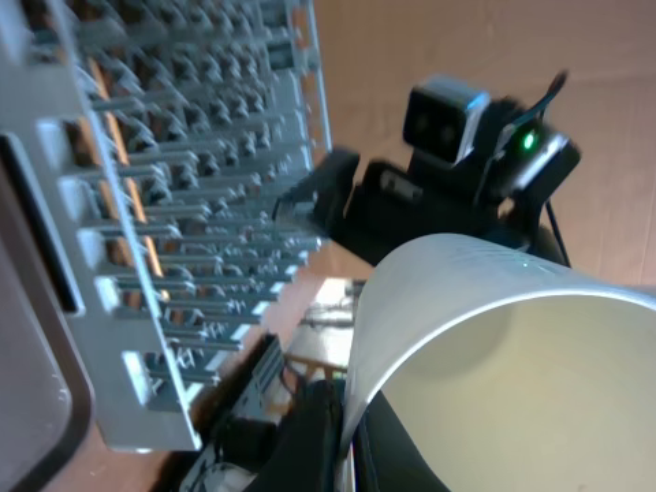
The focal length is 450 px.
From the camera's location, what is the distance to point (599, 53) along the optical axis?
0.735m

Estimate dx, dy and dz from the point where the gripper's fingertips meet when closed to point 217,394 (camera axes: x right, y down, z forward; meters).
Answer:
(-0.150, 0.167, 0.508)

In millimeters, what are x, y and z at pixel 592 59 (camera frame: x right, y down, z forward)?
(452, -319, 741)

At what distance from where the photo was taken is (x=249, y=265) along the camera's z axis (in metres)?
0.652

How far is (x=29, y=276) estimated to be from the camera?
1.145ft

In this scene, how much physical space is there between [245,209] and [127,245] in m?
0.313

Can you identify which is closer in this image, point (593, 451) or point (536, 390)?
point (593, 451)

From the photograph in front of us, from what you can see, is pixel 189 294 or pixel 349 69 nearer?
pixel 189 294

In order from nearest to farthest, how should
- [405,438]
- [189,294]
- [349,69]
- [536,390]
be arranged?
[405,438], [536,390], [189,294], [349,69]

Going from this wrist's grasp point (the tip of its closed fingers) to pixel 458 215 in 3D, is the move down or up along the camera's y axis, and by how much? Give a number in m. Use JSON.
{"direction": "up", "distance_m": 0.053}

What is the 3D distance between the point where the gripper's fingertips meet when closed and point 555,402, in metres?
0.070

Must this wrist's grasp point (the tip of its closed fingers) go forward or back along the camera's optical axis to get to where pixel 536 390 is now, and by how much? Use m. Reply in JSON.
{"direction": "forward", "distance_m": 0.034}

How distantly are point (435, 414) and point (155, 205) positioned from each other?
0.404m

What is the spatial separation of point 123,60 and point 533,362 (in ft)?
1.470

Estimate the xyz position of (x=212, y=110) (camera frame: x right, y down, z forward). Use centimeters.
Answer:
(-14.7, -17.4, 57.1)

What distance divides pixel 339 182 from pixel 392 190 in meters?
0.038

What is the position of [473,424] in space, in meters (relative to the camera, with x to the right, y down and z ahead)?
(0.045, 0.055, 0.135)

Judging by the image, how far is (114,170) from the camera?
309mm

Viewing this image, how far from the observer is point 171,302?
1.591 feet

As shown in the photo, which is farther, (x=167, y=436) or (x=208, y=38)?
(x=208, y=38)

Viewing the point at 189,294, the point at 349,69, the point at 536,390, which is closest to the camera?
the point at 536,390

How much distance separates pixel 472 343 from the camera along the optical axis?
0.146 metres

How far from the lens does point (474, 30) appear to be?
2.547 feet

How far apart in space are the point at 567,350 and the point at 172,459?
0.519 meters

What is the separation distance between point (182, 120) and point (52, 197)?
0.223 metres

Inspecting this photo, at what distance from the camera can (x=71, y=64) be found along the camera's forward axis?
27.9 centimetres

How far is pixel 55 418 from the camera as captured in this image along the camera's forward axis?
37.5 centimetres
